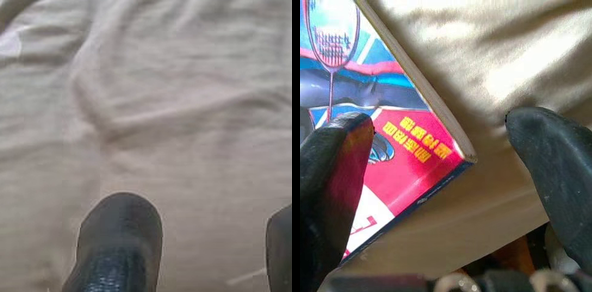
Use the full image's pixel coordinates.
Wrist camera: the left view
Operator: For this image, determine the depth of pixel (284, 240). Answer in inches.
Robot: 3.4 inches
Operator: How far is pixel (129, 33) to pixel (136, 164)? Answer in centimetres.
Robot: 9.9 centimetres
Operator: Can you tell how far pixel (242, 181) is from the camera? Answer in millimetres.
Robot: 264 millimetres
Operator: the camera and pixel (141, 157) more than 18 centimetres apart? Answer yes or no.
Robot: yes
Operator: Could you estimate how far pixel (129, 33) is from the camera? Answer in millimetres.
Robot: 329 millimetres
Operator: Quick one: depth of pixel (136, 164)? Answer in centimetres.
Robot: 27.8 centimetres
